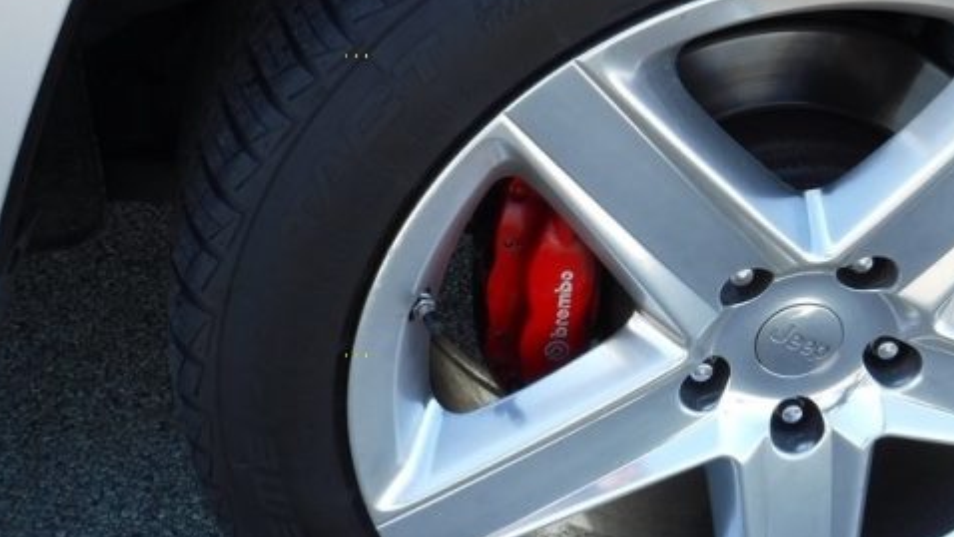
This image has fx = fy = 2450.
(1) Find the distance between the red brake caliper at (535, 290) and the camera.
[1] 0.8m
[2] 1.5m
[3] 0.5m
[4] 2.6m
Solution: [2] 1.5m
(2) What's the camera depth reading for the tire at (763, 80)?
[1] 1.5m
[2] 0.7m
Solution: [1] 1.5m
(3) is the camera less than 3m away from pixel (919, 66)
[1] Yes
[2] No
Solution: [1] Yes
